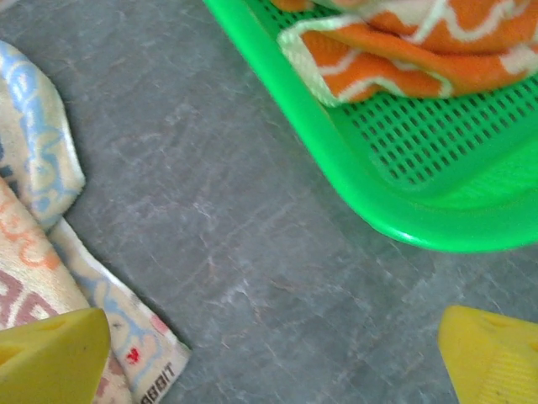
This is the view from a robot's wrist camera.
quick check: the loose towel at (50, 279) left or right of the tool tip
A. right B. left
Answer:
B
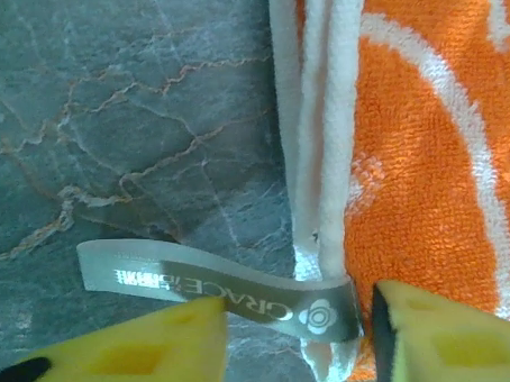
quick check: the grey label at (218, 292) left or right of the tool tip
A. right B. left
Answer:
B
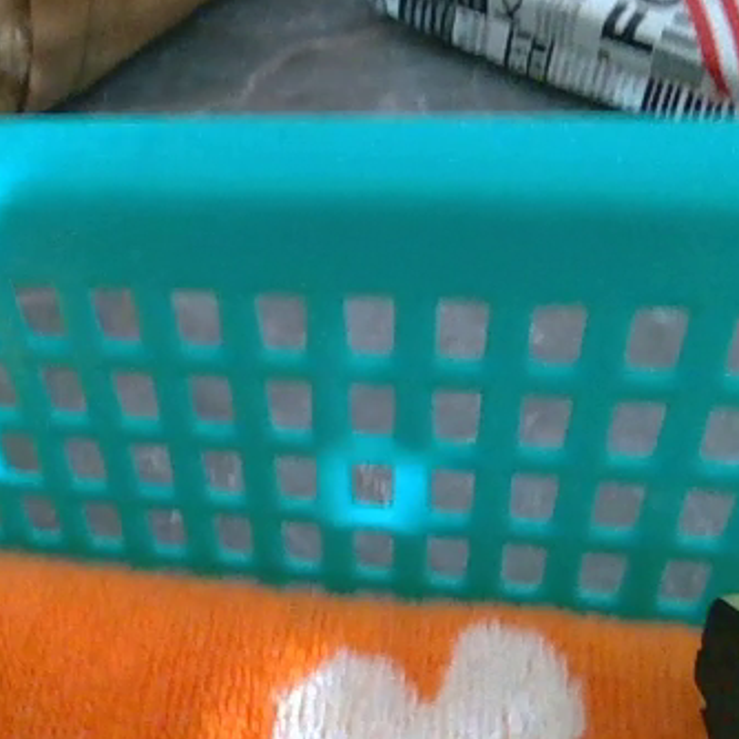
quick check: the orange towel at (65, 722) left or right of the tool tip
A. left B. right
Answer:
A
